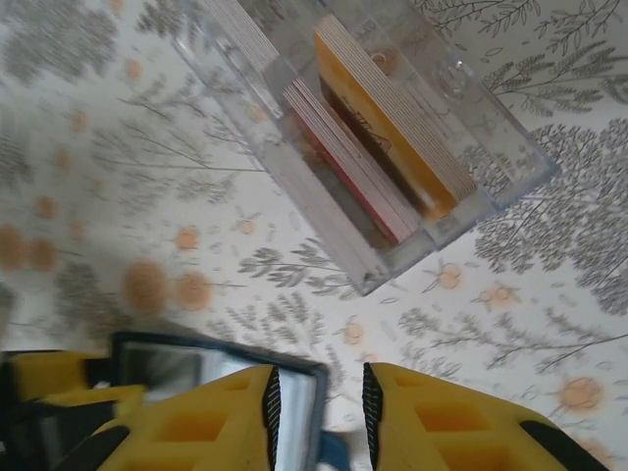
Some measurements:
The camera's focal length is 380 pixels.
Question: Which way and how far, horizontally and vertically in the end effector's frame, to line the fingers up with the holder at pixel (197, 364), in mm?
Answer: 84 mm left, 124 mm down.

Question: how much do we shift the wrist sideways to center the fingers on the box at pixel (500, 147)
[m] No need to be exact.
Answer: 0.10 m right.

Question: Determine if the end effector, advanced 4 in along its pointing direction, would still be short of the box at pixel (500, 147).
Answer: Yes.

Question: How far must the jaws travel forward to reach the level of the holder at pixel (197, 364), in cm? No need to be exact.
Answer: 14 cm.

